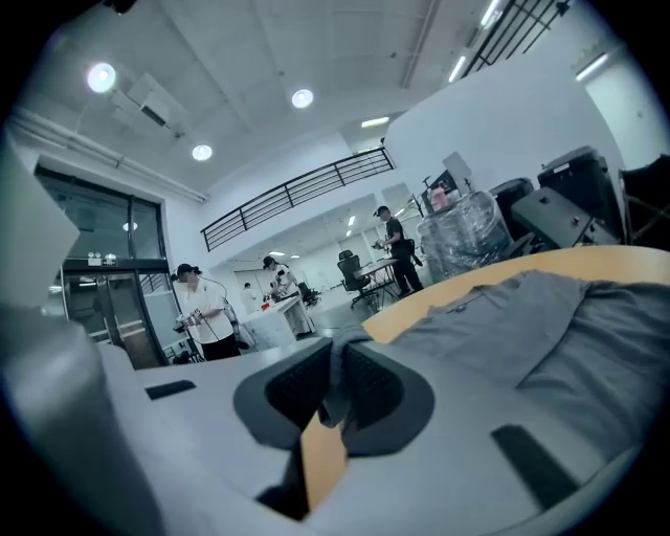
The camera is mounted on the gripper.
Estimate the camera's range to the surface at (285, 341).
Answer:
It's about 1.82 m away.
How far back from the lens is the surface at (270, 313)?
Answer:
It's roughly 1.80 m from the lens.
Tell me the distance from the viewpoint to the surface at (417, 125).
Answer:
Roughly 2.29 m.
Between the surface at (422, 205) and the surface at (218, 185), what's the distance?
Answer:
About 6.06 m apart.
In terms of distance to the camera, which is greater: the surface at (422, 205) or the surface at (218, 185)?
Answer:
The surface at (218, 185) is deeper.
